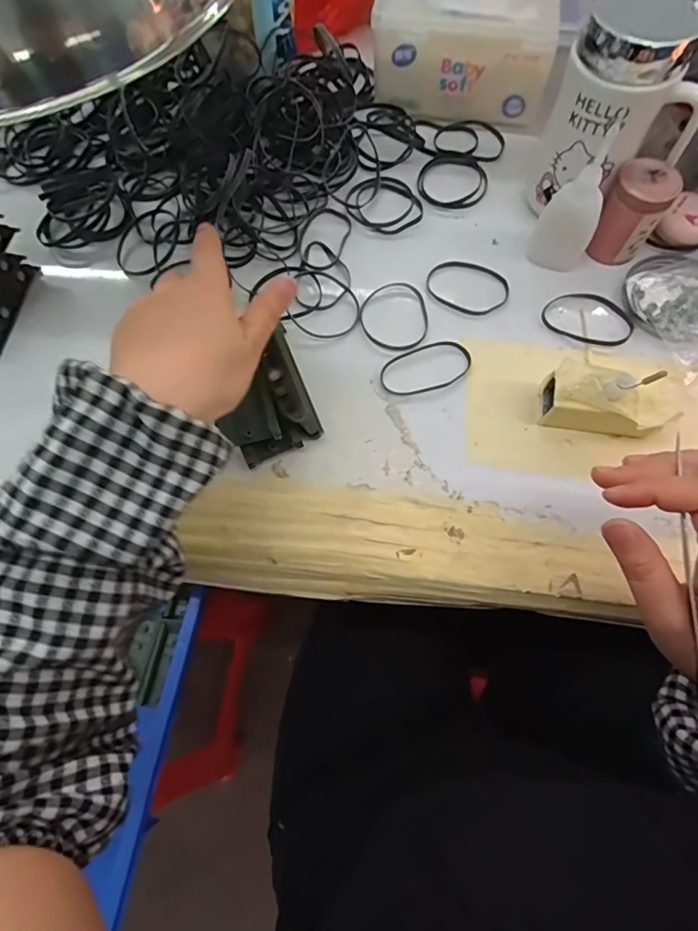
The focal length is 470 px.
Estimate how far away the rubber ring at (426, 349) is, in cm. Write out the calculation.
Edge pixels: (379, 383), (470, 355)
Physical span ≈ 7.5 cm
Span in the image = sqrt((470 - 379)^2 + (383 - 355)^2) = 95 px
Depth = focal length * physical span / span in the image = 470 * 7.5 / 95 = 37.1 cm
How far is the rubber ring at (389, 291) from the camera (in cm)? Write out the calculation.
Edge pixels: (357, 317), (428, 317)
Physical span ≈ 5.8 cm
Span in the image = 428 - 357 = 71 px
Depth = focal length * physical span / span in the image = 470 * 5.8 / 71 = 38.4 cm
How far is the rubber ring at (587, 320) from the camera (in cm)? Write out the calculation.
Edge pixels: (545, 304), (632, 333)
Physical span ≈ 7.4 cm
Span in the image = sqrt((632 - 545)^2 + (333 - 304)^2) = 92 px
Depth = focal length * physical span / span in the image = 470 * 7.4 / 92 = 37.8 cm
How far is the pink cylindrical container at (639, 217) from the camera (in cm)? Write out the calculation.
Edge pixels: (665, 162), (593, 260)
Physical span ≈ 9.7 cm
Span in the image = sqrt((665 - 593)^2 + (260 - 162)^2) = 122 px
Depth = focal length * physical span / span in the image = 470 * 9.7 / 122 = 37.4 cm
